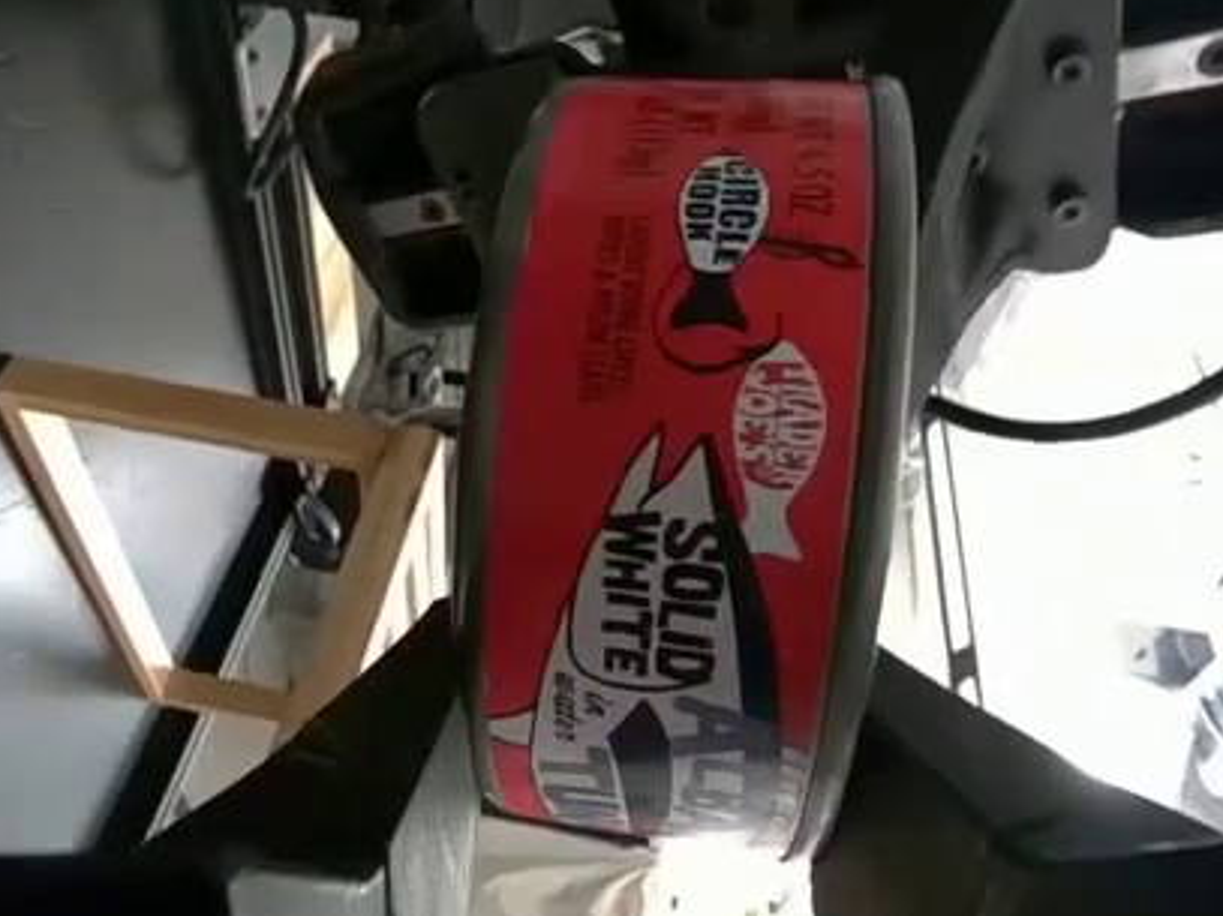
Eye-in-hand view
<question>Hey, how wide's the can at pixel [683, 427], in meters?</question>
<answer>Probably around 0.035 m.</answer>
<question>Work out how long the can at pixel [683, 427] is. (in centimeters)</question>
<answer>Probably 7.0 cm.</answer>
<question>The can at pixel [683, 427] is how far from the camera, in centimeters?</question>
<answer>It's roughly 8.0 cm from the lens.</answer>
